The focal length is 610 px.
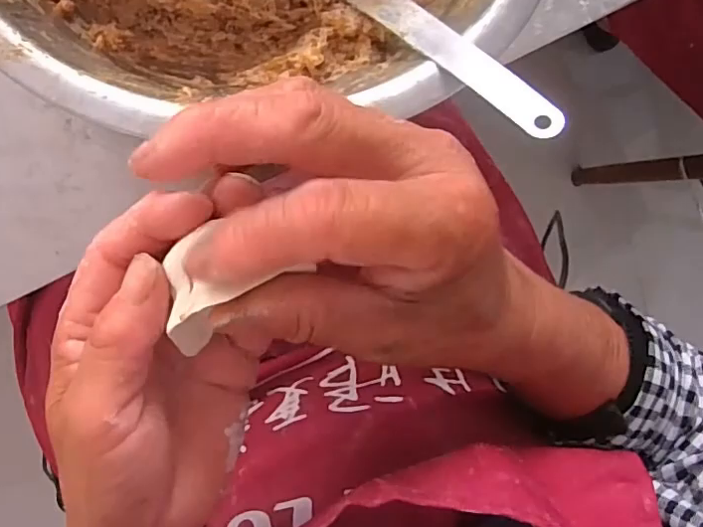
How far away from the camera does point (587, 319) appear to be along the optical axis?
243 millimetres

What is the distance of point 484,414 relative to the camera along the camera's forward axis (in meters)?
0.292

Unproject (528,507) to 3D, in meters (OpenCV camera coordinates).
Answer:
(0.065, 0.080, 0.190)

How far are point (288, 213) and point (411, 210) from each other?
0.031m

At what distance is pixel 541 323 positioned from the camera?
21.6cm

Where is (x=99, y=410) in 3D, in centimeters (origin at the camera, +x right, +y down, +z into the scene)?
(-7.1, 4.4, 16.3)

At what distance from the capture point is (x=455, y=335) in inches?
7.17

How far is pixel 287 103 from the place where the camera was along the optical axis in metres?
0.153

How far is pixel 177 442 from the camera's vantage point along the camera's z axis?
200mm

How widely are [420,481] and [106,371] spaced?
10.7cm

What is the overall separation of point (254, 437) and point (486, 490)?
13.9 centimetres

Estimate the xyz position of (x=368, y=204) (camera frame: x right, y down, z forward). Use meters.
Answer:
(0.004, -0.014, 0.151)

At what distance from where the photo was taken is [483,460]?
0.679 ft

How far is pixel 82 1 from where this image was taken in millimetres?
254

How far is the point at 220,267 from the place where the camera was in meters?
0.155
